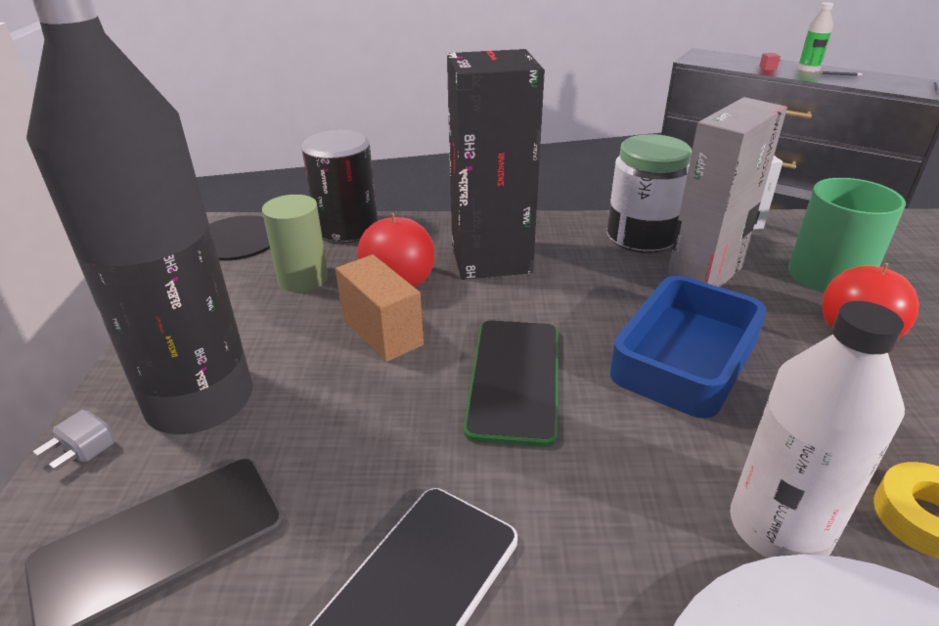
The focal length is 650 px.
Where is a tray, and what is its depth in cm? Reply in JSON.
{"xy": [688, 342], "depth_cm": 59.5}
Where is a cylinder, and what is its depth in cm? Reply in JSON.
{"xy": [295, 242], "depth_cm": 63.9}
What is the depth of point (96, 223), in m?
0.40
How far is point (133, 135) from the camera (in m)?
0.39
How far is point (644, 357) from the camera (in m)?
0.53
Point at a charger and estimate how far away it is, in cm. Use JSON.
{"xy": [78, 439], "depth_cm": 47.8}
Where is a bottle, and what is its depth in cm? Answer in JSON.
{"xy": [821, 436], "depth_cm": 35.4}
